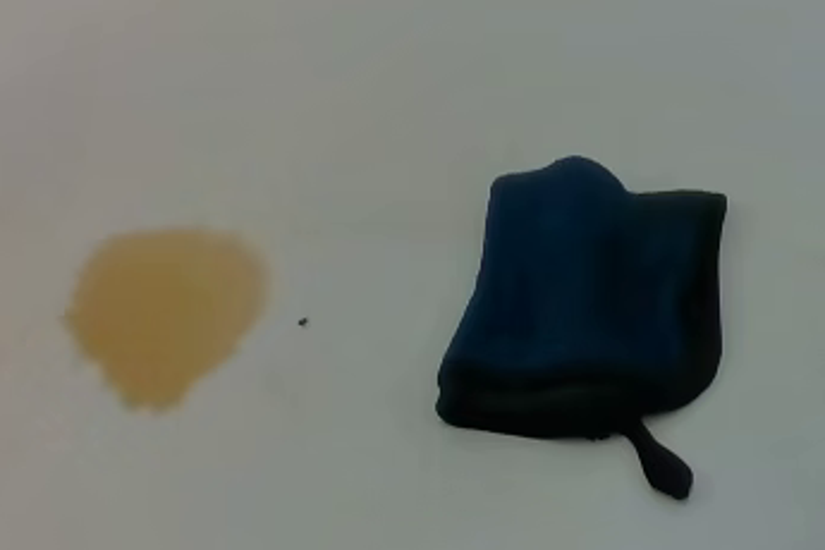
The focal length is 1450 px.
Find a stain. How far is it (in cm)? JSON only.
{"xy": [166, 314], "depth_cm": 60.4}
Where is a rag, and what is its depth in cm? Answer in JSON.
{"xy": [584, 307], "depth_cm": 56.6}
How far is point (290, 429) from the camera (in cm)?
56.7
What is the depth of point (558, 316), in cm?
56.5
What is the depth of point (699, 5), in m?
0.677
